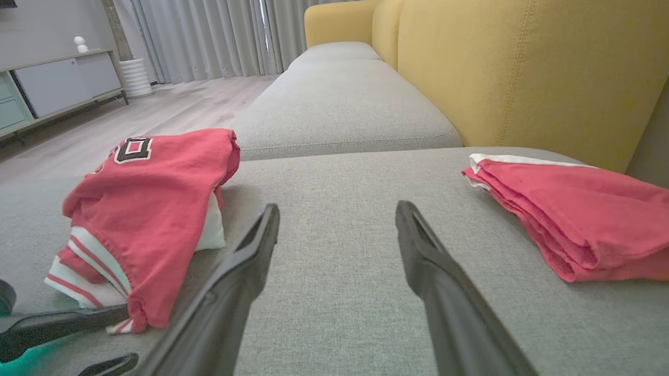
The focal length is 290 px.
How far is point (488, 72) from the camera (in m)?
0.55
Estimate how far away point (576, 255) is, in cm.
20.5
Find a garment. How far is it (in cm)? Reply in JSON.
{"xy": [151, 206], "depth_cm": 22.0}
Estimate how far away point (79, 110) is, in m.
2.57
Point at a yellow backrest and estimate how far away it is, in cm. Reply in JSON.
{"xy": [532, 41], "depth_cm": 46.2}
